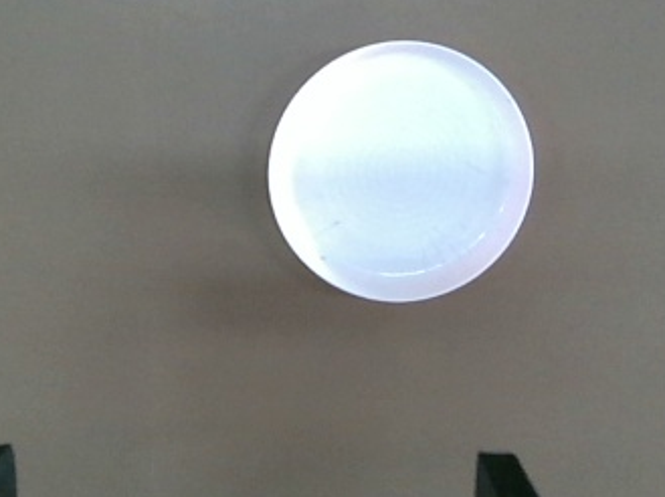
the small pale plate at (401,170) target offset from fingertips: 84mm right, 24mm up and 401mm forward
